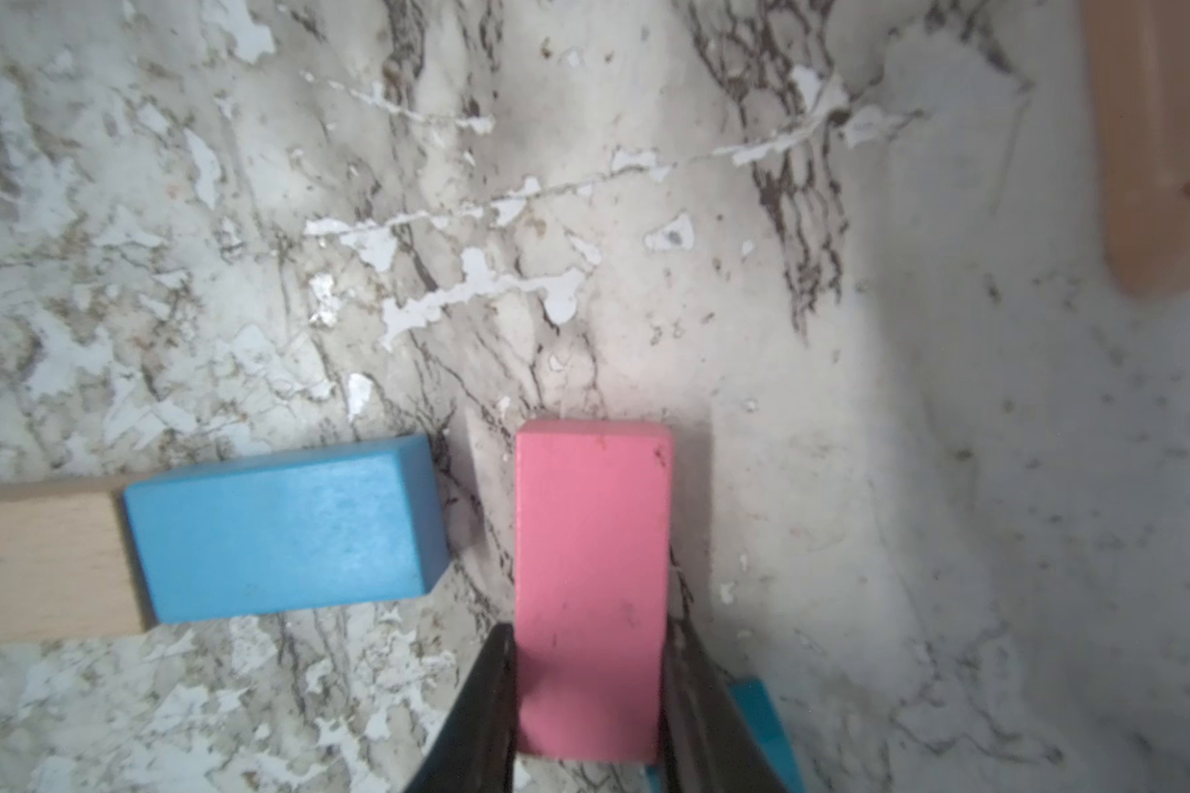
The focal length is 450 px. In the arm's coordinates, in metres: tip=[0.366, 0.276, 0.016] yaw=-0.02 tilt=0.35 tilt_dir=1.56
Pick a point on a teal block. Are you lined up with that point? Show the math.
Teal block: pixel (760, 714)
Where the gripper would land: (581, 652)
Offset right in the picture ≈ 0.038 m
Offset up in the picture ≈ -0.012 m
Picture right, in the arm's axes = (cos(yaw), sin(yaw)) = (cos(-0.02), sin(-0.02)) = (1.000, -0.020)
Picture up, in the arm's axes = (-sin(yaw), cos(yaw)) = (0.020, 1.000)
Move = offset right × picture right + offset up × picture up = 0.038 × (1.000, -0.020) + (-0.012) × (0.020, 1.000) = (0.038, -0.013) m
New position = tip + move = (0.366, 0.276) + (0.038, -0.013) = (0.404, 0.263) m
Distance to move = √(0.038² + (-0.013)²) = 0.040 m
Lined up (within 0.02 m)? 0.040 ≥ 0.02, so no
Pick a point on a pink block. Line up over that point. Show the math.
Pink block: pixel (590, 588)
Where the gripper would land: (581, 652)
Offset right in the picture ≈ 0.002 m
Offset up in the picture ≈ 0.019 m
Picture right, in the arm's axes = (cos(yaw), sin(yaw)) = (cos(-0.02), sin(-0.02)) = (1.000, -0.020)
Picture up, in the arm's axes = (-sin(yaw), cos(yaw)) = (0.020, 1.000)
Move = offset right × picture right + offset up × picture up = 0.002 × (1.000, -0.020) + 0.019 × (0.020, 1.000) = (0.002, 0.019) m
New position = tip + move = (0.366, 0.276) + (0.002, 0.019) = (0.368, 0.295) m
Distance to move = √(0.002² + 0.019²) = 0.019 m
Lined up before moving (within 0.02 m)? 0.019 < 0.02, so yes
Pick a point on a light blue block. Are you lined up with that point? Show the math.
Light blue block: pixel (283, 530)
Where the gripper would land: (581, 652)
Offset right in the picture ≈ -0.058 m
Offset up in the picture ≈ 0.026 m
Picture right, in the arm's axes = (cos(yaw), sin(yaw)) = (cos(-0.02), sin(-0.02)) = (1.000, -0.020)
Picture up, in the arm's axes = (-sin(yaw), cos(yaw)) = (0.020, 1.000)
Move = offset right × picture right + offset up × picture up = -0.058 × (1.000, -0.020) + 0.026 × (0.020, 1.000) = (-0.057, 0.027) m
New position = tip + move = (0.366, 0.276) + (-0.057, 0.027) = (0.309, 0.303) m
Distance to move = √((-0.057)² + 0.027²) = 0.063 m
Lined up (within 0.02 m)? 0.063 ≥ 0.02, so no
